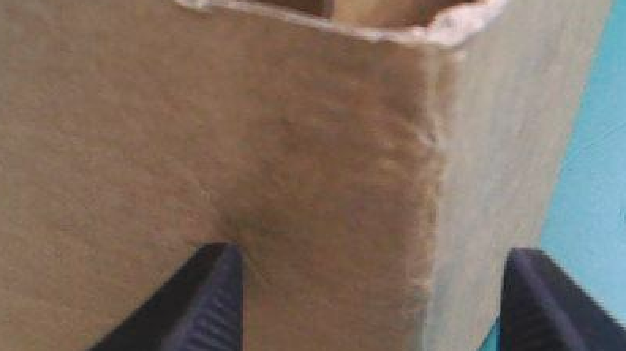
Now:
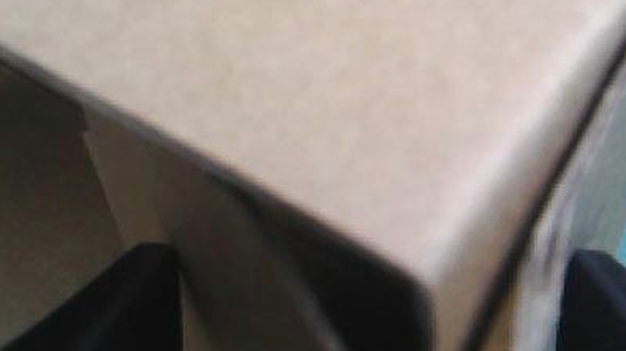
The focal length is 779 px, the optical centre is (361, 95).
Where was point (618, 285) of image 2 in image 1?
on the gripper
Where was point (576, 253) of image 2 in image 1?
on the gripper
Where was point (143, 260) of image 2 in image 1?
on the gripper
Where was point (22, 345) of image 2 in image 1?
on the gripper
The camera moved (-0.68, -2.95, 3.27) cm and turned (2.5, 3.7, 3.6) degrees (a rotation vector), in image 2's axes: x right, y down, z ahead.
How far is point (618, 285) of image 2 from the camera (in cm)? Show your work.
Match in image 1: it moves with the camera, so can't triangulate
Estimated depth ≈ 10.4 cm
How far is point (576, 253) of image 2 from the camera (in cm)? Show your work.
Match in image 1: it moves with the camera, so can't triangulate
Estimated depth ≈ 11.7 cm
